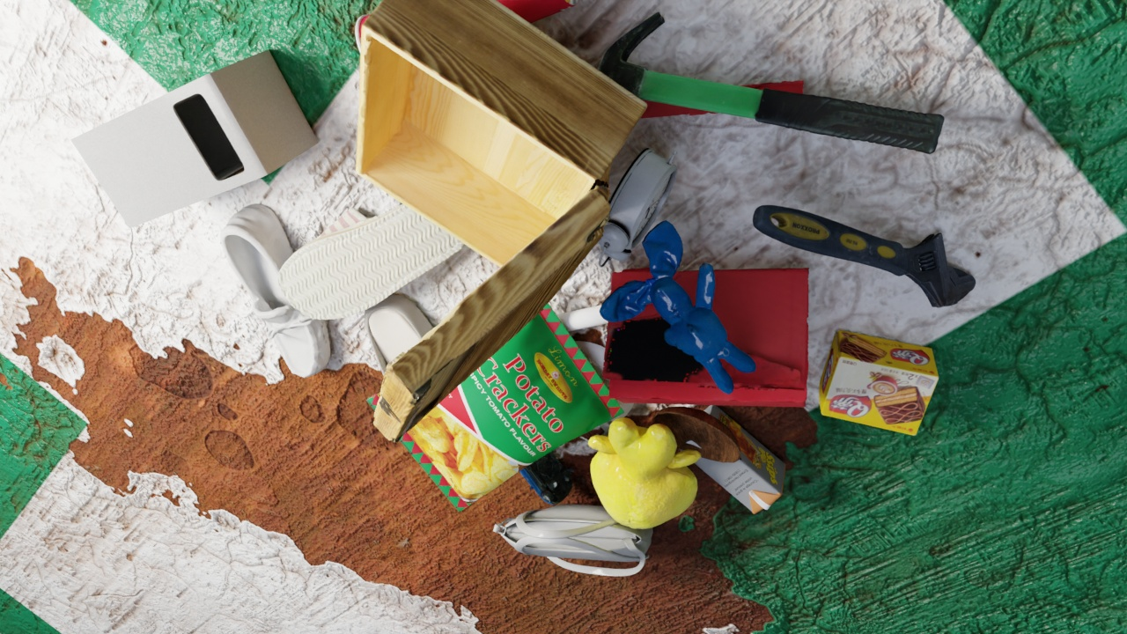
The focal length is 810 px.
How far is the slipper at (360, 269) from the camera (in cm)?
99.3
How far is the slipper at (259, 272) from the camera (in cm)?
106.9
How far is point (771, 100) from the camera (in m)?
0.737
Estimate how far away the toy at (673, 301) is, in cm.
78.7
